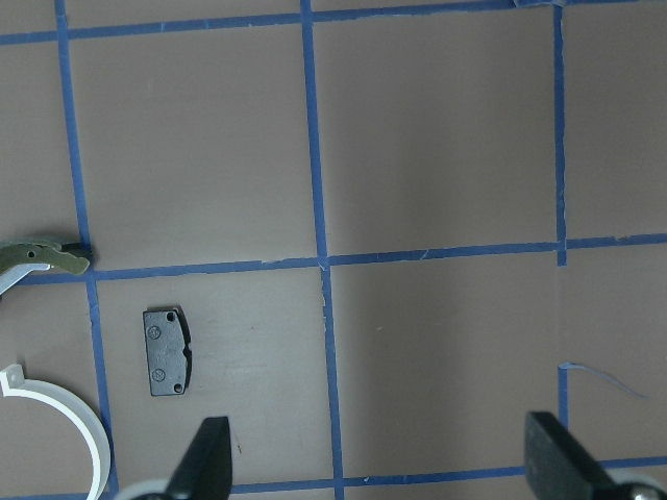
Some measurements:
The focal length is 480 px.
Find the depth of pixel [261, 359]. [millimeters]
504

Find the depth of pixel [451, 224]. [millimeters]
491

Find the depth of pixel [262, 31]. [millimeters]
472

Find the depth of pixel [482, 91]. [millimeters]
478

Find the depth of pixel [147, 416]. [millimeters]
510

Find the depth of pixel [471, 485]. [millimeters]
518

